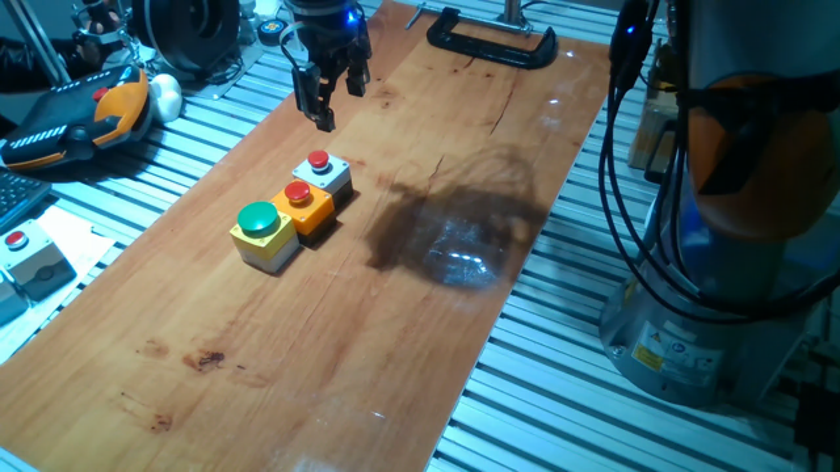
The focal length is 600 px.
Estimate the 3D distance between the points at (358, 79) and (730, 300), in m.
0.548
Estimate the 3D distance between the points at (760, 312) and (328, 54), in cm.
58.3
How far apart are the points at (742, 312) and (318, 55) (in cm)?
57.0
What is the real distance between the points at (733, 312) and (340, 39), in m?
0.545
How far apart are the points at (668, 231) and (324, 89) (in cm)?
45.3
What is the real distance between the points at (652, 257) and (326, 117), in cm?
44.5
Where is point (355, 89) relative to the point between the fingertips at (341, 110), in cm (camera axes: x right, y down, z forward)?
1.6, -3.5, 2.1
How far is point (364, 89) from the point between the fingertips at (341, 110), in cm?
4.7
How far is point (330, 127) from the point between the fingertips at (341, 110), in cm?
4.8
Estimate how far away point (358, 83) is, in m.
0.853
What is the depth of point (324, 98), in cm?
77.3
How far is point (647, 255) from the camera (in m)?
0.714
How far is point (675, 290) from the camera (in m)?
0.677
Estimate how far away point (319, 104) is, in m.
0.775
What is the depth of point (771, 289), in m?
0.652
